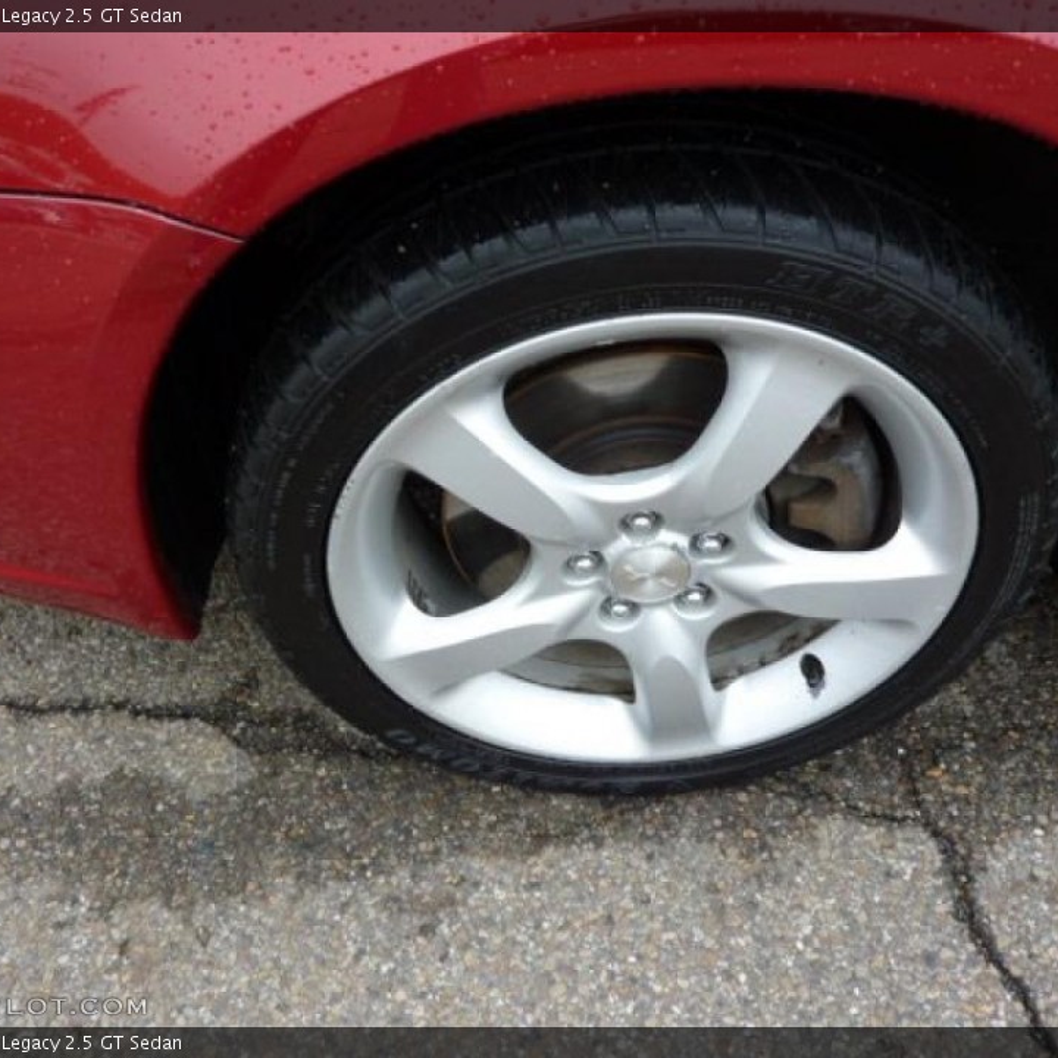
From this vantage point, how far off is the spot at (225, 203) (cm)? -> 133.7 cm
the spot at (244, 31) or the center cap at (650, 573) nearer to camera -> The spot at (244, 31)
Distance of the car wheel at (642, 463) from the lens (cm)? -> 161.3 cm
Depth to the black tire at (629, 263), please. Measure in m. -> 1.389 m
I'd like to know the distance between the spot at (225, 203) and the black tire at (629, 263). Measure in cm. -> 26.5 cm
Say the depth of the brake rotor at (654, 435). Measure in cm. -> 159.5 cm
